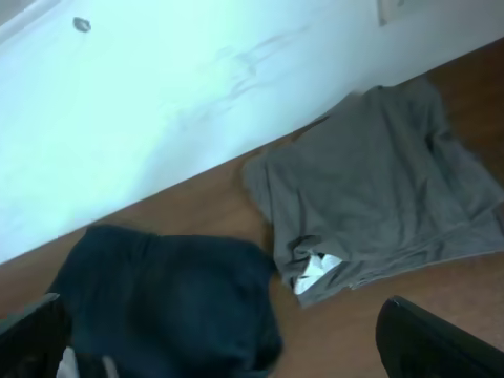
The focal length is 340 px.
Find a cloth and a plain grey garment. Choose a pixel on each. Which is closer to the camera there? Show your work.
Cloth: at (164, 294), depth ≈ 55.5 cm
Plain grey garment: at (376, 194), depth ≈ 44.4 cm
Compare the depths: 44.4 < 55.5
Closer: plain grey garment
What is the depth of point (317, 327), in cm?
44.3
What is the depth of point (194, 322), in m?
0.509
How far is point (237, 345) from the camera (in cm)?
46.3
